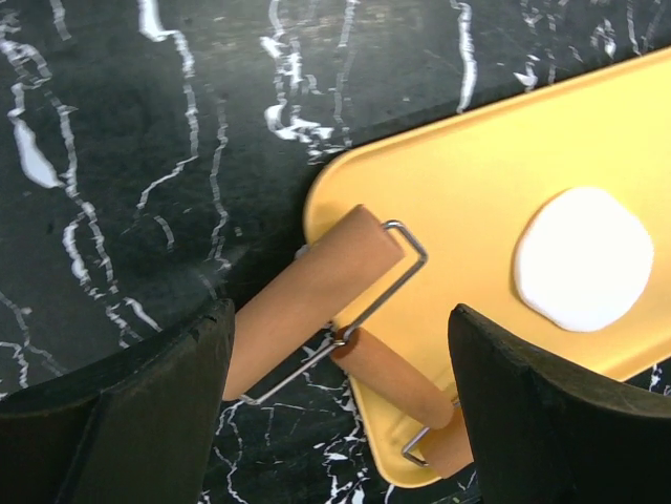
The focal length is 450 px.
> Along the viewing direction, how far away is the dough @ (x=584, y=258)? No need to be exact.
11 inches from the camera.
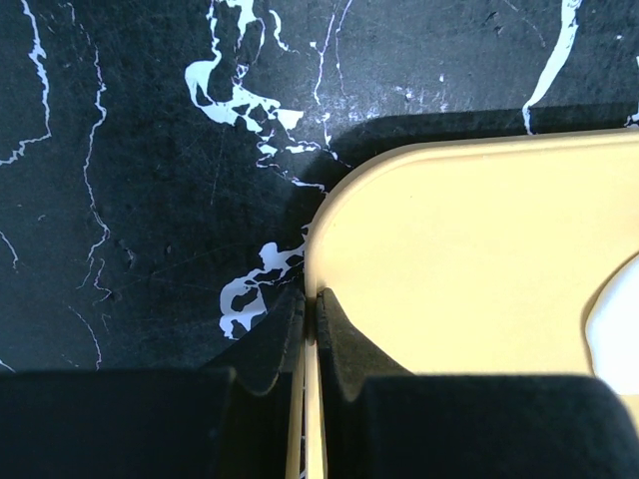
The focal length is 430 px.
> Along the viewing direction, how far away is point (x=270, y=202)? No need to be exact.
5 inches from the camera.
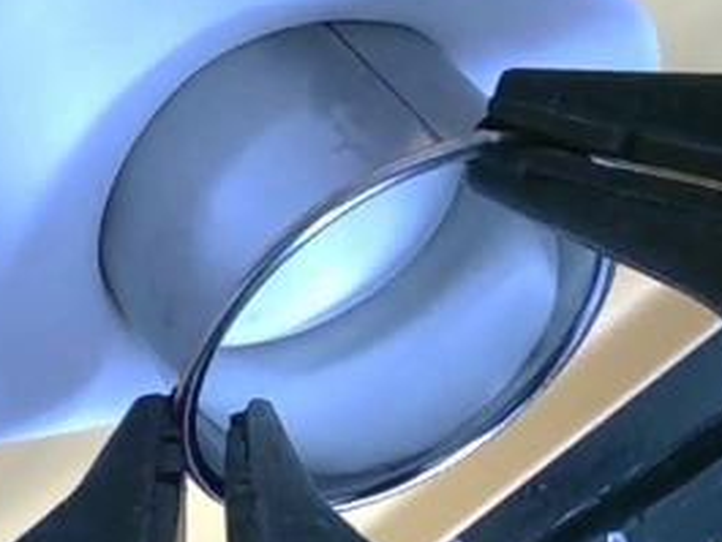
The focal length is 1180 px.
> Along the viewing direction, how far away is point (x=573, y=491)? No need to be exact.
11 inches from the camera.
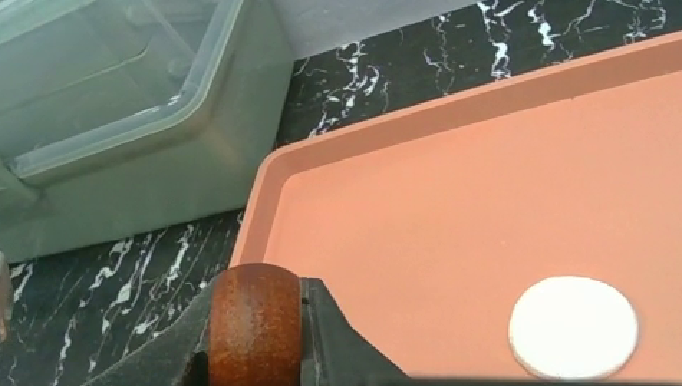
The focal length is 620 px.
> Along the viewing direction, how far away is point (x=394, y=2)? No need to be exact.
22 inches from the camera.
